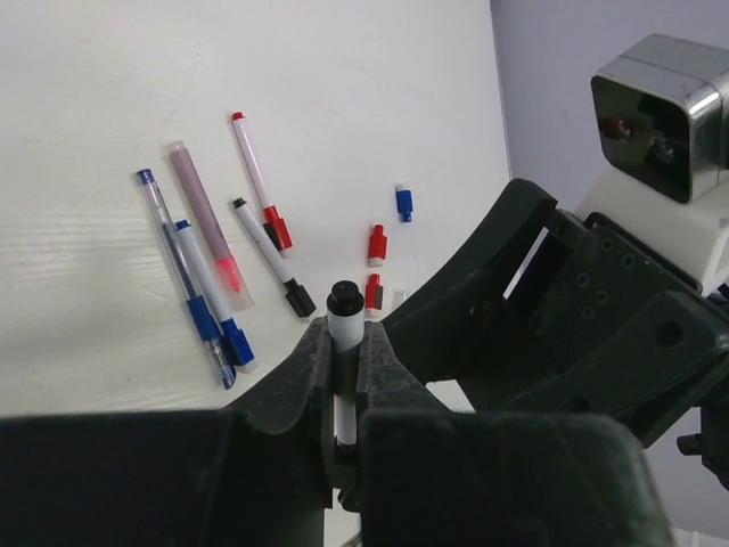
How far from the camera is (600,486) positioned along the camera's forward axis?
31 mm

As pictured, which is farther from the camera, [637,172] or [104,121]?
[104,121]

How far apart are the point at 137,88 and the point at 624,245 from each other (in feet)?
0.921

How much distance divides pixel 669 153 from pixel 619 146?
0.021 meters

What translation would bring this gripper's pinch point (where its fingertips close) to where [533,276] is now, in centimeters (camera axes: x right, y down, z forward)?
(7.5, -1.8, 3.7)

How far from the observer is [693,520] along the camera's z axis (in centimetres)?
62.2

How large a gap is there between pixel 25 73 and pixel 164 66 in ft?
0.261

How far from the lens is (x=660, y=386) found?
0.123 m

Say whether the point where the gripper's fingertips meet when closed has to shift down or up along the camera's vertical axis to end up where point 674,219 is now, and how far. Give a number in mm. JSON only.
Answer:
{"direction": "up", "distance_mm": 36}

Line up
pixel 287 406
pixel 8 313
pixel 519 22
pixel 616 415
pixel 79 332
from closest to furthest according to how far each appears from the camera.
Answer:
pixel 287 406 → pixel 616 415 → pixel 8 313 → pixel 79 332 → pixel 519 22

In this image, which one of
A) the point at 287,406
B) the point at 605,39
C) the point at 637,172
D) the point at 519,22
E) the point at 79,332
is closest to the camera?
the point at 287,406

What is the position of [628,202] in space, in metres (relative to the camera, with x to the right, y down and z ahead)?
(0.094, -0.028, 0.160)

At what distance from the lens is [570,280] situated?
0.552 ft

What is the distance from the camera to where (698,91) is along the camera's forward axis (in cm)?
12.1

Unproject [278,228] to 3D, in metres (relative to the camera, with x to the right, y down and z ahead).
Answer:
(-0.067, -0.039, 0.335)

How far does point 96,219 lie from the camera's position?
0.819 ft

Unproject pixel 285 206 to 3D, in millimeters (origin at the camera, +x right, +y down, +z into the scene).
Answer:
(-65, -58, 353)

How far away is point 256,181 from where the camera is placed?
0.331 m

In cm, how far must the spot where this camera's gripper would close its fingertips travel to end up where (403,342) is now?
4.1

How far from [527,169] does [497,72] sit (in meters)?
0.162

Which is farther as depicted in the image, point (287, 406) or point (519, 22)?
point (519, 22)

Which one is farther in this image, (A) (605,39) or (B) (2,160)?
(A) (605,39)

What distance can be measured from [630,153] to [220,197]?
0.821 feet

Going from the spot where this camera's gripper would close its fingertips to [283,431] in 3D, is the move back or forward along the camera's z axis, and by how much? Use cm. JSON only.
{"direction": "back", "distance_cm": 9.3}

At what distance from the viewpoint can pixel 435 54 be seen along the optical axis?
1.814ft

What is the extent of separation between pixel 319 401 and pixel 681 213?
13.4 centimetres

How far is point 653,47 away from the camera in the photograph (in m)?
0.139
